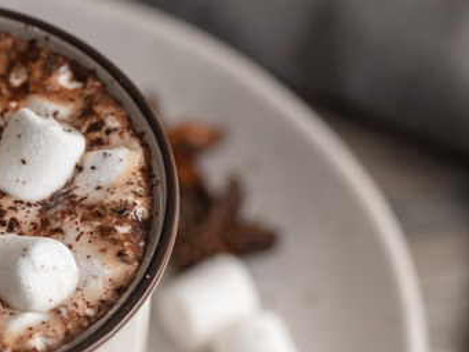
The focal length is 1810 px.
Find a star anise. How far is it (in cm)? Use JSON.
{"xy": [207, 207], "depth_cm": 40.7}
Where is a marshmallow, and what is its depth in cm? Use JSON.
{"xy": [22, 271], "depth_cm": 27.6}
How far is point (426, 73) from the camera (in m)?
0.449
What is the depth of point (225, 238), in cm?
39.5
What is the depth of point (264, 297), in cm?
39.8
